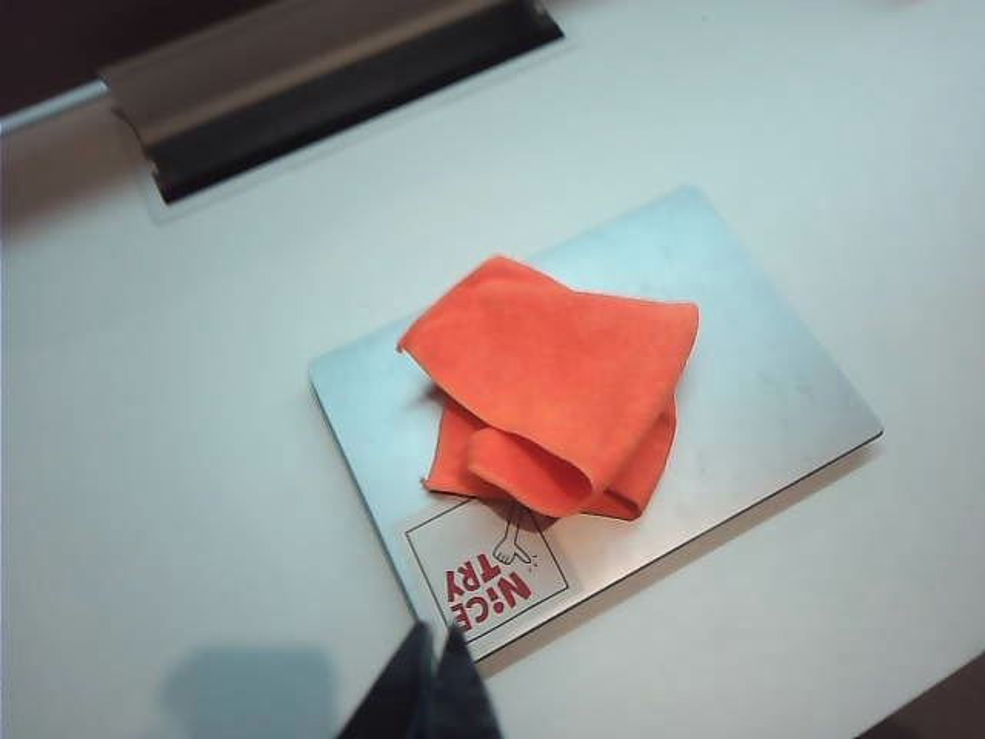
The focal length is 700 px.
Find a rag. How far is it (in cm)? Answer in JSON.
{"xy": [562, 387], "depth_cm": 43.7}
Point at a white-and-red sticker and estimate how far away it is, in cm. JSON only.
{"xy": [490, 571], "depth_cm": 43.7}
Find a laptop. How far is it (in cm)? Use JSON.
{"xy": [754, 387], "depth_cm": 47.9}
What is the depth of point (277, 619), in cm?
44.6
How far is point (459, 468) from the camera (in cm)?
44.9
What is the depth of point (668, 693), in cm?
42.1
